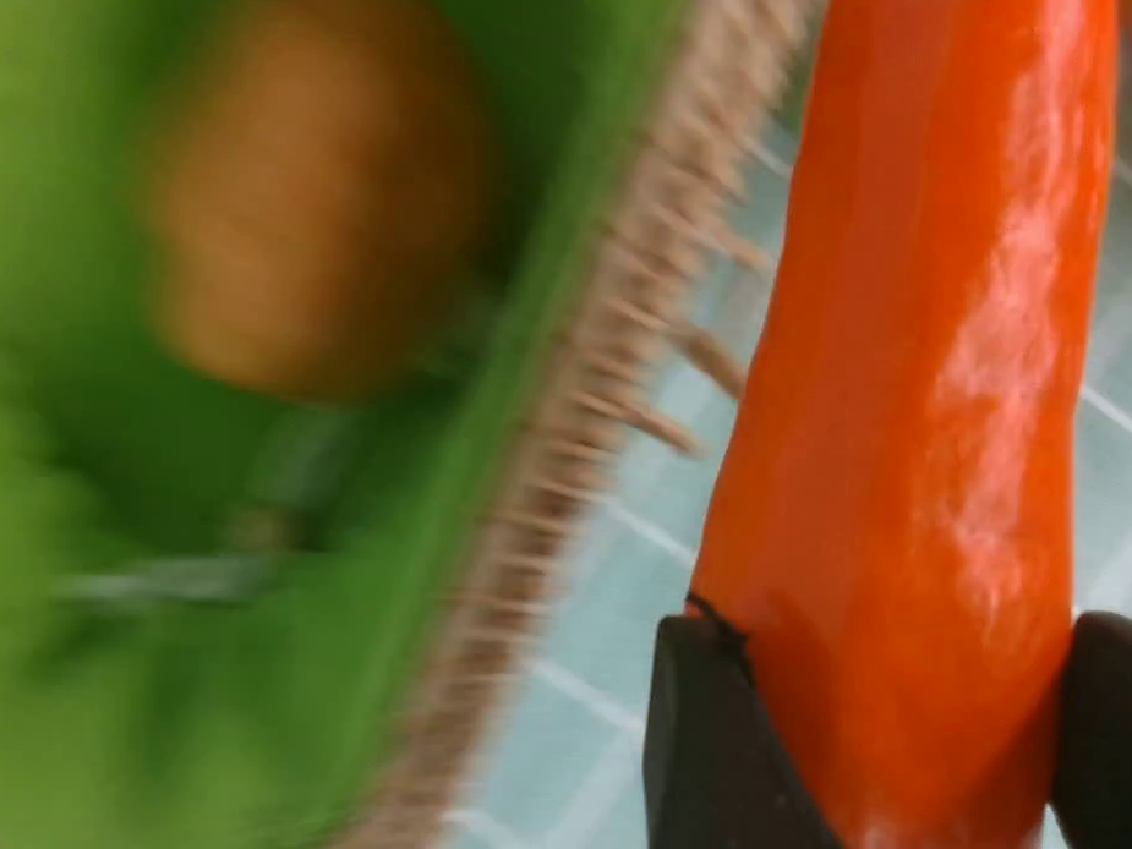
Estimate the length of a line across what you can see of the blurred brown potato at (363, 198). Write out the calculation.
True span ≈ 7.1 cm
Edges: (171, 128), (479, 240)
Span in the image = √((479 - 171)² + (240 - 128)²) = 328 px
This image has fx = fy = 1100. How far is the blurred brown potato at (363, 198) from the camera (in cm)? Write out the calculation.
Distance = focal length · true span / span in the image = 1100 · 7.1 / 328 = 23.8 cm
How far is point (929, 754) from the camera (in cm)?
10.5
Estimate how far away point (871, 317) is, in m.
0.11
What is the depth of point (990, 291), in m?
0.10
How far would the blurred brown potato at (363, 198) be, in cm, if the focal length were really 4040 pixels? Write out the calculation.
Distance = focal length · true span / span in the image = 4040 · 7.1 / 328 = 87.5 cm
